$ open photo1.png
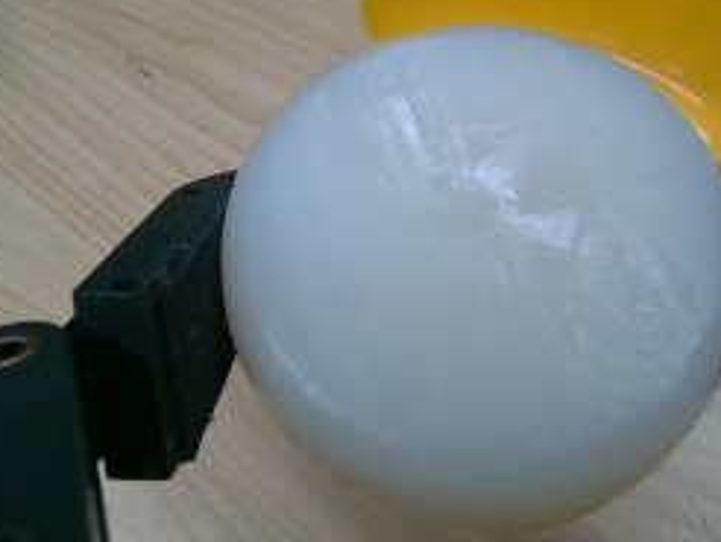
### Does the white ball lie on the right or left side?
Right.

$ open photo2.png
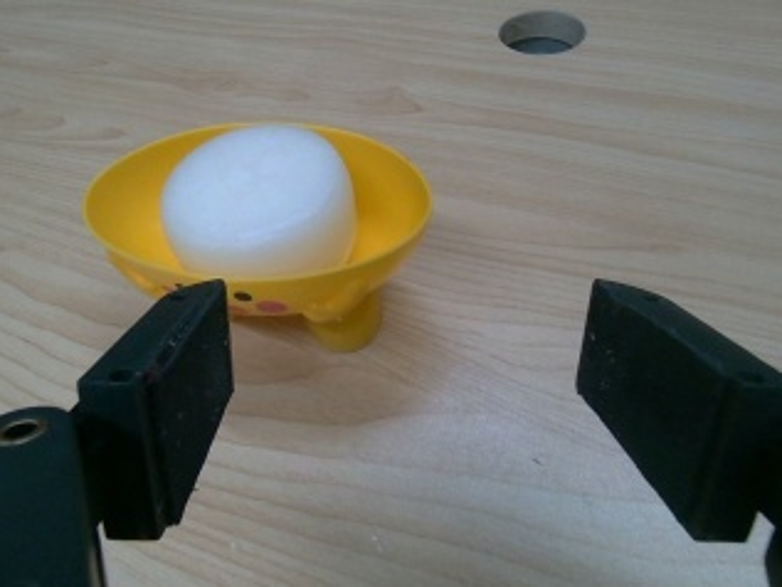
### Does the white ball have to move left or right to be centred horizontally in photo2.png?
Right.

